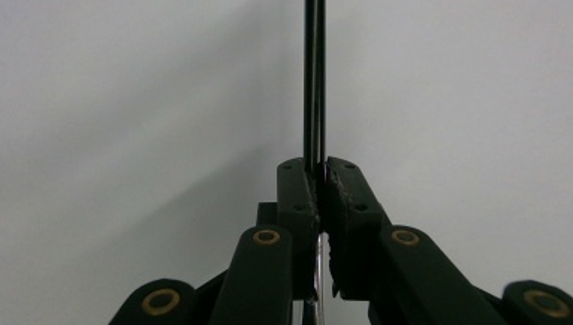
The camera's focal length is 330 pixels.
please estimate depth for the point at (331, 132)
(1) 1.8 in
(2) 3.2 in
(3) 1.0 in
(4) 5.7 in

4

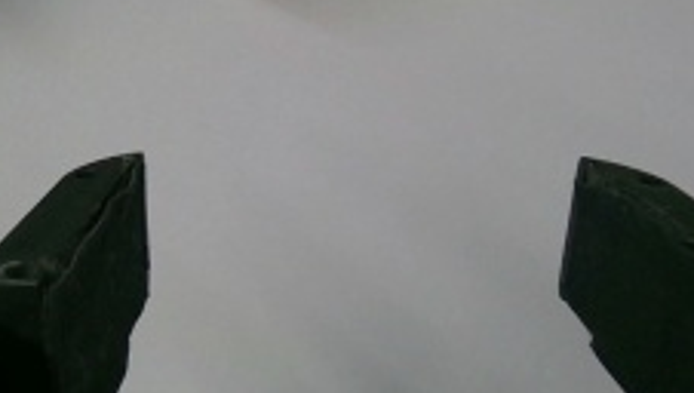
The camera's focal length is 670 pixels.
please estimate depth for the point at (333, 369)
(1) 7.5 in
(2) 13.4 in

1

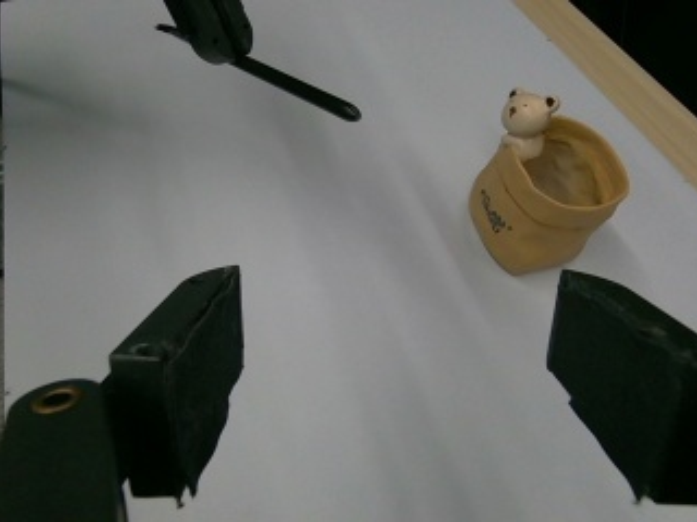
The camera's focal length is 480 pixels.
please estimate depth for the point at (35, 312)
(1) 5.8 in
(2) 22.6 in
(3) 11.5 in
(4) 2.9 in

3

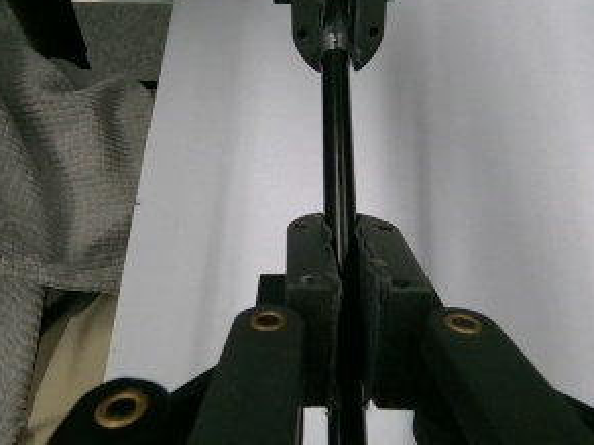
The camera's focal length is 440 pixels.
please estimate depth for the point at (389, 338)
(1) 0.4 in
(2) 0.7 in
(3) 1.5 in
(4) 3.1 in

4

